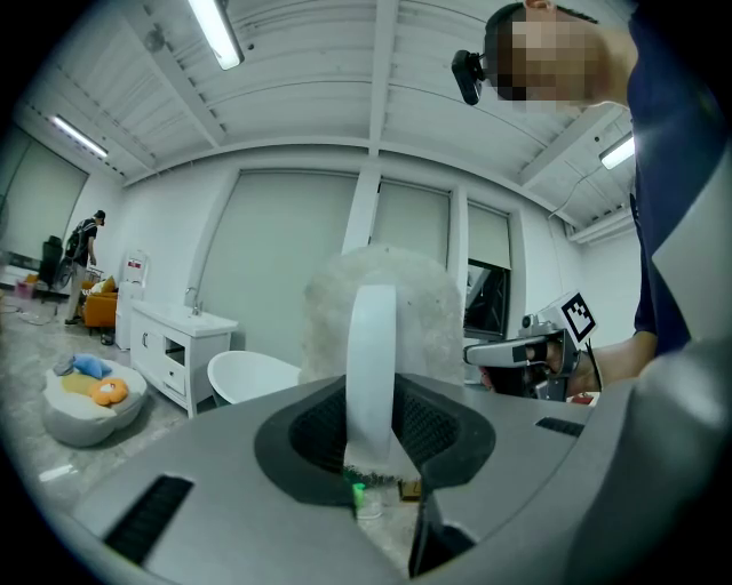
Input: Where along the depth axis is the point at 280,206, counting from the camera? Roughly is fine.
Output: ~1.6 m
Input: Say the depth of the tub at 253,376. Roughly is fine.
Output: ~1.1 m
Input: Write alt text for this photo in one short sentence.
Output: Fisheye view of a gripper holding a white curved object in a bright room, with a person standing at the right.
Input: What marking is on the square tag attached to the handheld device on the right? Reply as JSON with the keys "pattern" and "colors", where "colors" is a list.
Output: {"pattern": "blocky square marker code", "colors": ["black", "white"]}
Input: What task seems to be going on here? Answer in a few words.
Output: gripping a white curved object
